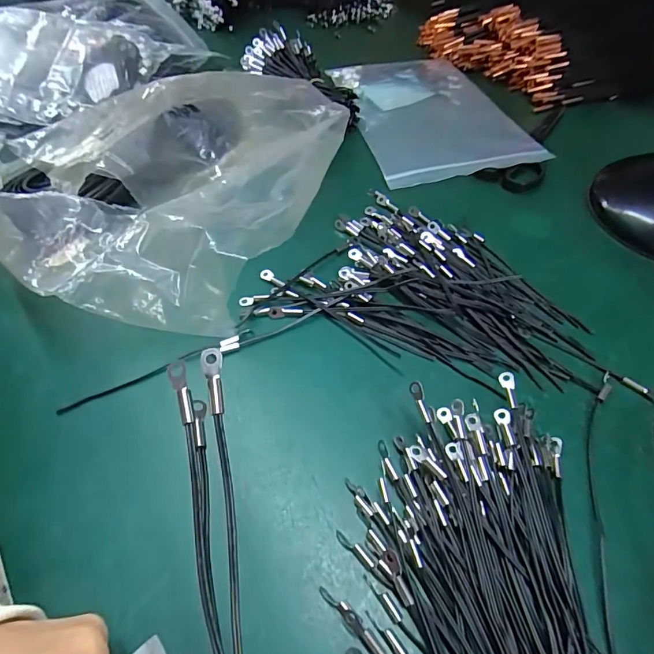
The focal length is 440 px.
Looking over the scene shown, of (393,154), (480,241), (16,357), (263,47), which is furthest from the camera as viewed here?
(263,47)

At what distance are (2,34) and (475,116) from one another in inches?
19.84

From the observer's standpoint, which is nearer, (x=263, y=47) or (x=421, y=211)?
(x=421, y=211)

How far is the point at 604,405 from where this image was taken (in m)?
0.26

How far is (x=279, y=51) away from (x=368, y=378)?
0.37m

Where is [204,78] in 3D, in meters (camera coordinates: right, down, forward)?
(-0.117, -0.238, 0.418)

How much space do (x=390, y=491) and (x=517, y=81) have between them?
48.2cm

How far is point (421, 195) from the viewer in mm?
383

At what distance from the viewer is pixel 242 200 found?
311 mm

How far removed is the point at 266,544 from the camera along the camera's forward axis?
0.731 ft

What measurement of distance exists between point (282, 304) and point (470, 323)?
0.13 metres

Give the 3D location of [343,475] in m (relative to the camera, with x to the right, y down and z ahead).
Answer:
(0.009, 0.083, 0.245)

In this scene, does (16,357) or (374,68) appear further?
(374,68)

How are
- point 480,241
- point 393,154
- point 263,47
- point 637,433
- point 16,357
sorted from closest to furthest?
point 637,433 → point 16,357 → point 480,241 → point 393,154 → point 263,47

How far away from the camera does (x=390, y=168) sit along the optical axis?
0.39 m

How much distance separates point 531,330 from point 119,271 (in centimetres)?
26.5

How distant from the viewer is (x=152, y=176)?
0.929ft

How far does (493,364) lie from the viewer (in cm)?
28.1

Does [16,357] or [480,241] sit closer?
[16,357]

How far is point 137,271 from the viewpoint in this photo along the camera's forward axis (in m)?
0.27

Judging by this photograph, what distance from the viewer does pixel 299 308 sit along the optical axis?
0.31 metres

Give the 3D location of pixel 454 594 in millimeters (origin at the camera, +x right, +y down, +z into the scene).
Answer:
(59, 123, 201)

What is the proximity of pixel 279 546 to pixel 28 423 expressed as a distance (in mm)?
170
